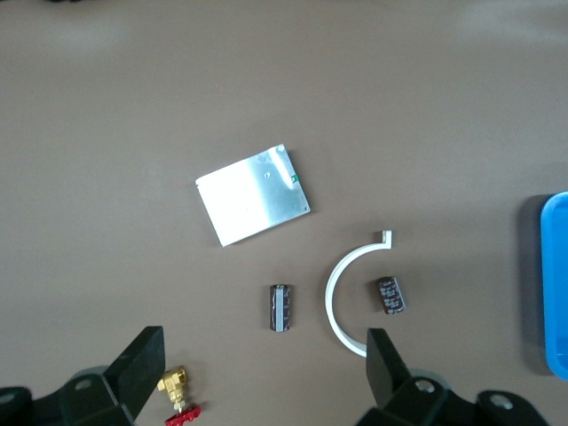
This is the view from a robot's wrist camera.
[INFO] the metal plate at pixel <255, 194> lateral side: left
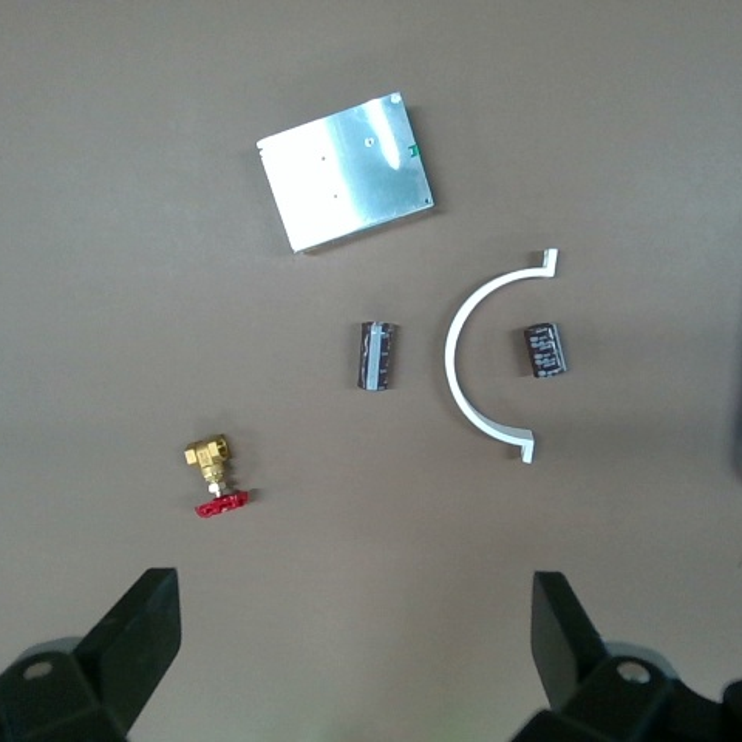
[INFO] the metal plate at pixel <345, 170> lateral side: left
